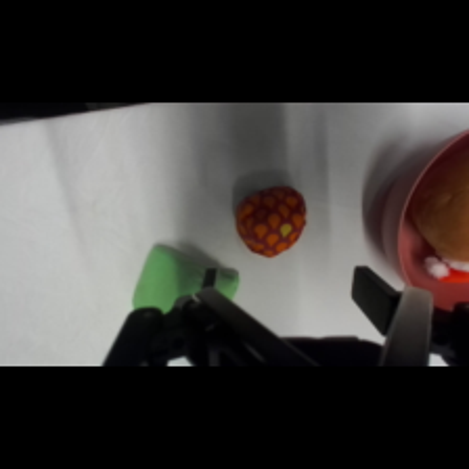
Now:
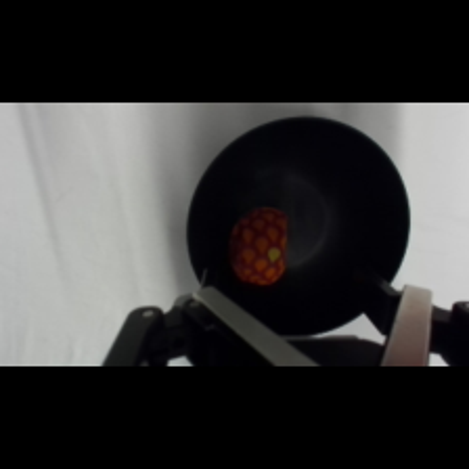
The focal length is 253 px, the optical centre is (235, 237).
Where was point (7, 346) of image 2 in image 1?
out of view
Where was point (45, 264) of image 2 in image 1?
out of view
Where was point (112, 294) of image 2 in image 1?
out of view
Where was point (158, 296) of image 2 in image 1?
out of view
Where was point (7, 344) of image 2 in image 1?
out of view
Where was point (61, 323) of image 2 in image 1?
out of view
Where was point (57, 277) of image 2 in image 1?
out of view
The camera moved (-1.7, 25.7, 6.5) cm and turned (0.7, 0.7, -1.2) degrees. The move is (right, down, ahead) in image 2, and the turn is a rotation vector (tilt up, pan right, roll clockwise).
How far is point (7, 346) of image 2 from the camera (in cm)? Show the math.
In image 1: out of view, so can't triangulate
Depth by eye ≈ 26.5 cm
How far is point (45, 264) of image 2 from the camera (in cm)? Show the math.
In image 1: out of view, so can't triangulate
Depth by eye ≈ 25.0 cm
